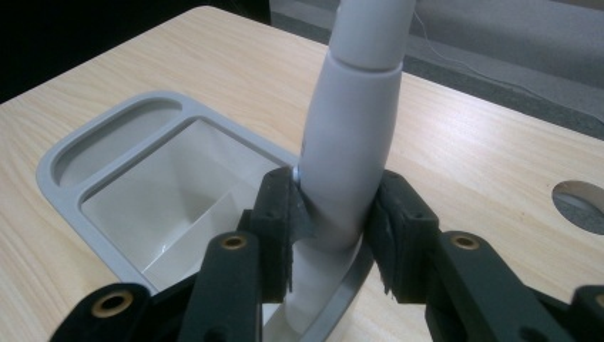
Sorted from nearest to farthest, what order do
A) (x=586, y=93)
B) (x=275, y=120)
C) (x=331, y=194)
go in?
(x=331, y=194) < (x=275, y=120) < (x=586, y=93)

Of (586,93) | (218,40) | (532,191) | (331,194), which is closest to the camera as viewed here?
(331,194)

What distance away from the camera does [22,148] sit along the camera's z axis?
30.5cm

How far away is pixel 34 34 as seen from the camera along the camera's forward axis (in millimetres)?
705

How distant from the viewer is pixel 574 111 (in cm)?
128.5

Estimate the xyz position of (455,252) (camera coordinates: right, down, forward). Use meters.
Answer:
(0.032, 0.017, 0.065)

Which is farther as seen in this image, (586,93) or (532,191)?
(586,93)

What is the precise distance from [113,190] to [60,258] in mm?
144

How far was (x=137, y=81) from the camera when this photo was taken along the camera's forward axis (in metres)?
0.367

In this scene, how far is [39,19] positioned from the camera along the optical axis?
27.60 inches

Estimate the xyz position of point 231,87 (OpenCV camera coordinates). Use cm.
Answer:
(-8.0, -9.4, 35.2)

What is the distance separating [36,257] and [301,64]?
312 mm

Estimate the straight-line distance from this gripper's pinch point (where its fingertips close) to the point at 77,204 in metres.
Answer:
0.100

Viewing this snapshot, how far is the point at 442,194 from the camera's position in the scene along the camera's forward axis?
0.250m

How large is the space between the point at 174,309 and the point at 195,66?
37.0 centimetres

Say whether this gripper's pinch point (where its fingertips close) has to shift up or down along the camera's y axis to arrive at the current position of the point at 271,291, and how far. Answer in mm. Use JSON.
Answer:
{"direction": "down", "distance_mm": 22}

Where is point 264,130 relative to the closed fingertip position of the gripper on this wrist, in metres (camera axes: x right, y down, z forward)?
(-0.046, -0.047, 0.196)

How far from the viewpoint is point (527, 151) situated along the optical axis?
0.276 metres

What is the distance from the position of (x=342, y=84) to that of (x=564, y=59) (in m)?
1.987

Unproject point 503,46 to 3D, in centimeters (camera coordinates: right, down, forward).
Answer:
(104.8, -64.5, 159.3)

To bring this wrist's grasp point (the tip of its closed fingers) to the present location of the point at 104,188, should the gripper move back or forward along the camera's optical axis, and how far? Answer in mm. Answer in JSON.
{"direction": "forward", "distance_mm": 23}

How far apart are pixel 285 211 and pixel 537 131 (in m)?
0.318

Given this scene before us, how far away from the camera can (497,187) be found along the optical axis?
253 millimetres

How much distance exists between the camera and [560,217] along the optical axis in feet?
0.769

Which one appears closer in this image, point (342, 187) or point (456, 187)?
point (342, 187)

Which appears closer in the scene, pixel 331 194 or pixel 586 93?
pixel 331 194

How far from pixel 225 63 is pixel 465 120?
0.918 feet
